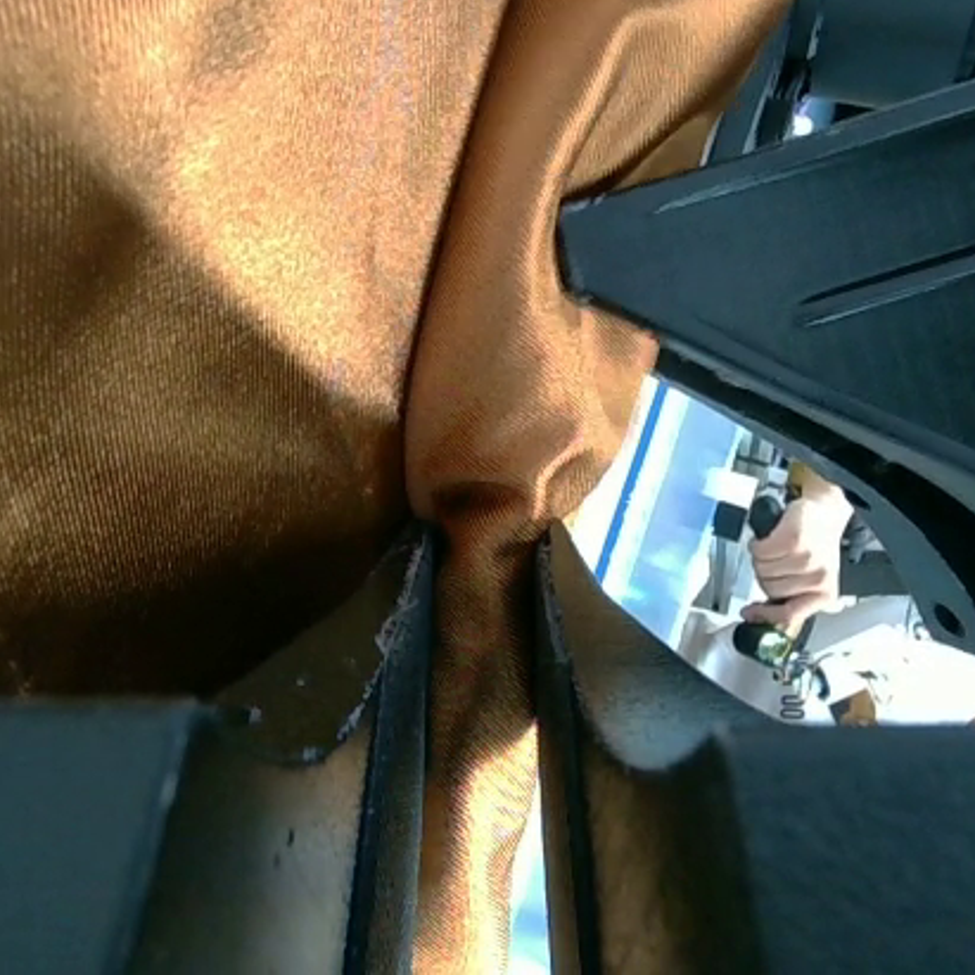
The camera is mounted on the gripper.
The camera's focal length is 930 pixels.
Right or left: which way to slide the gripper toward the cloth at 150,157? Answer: left
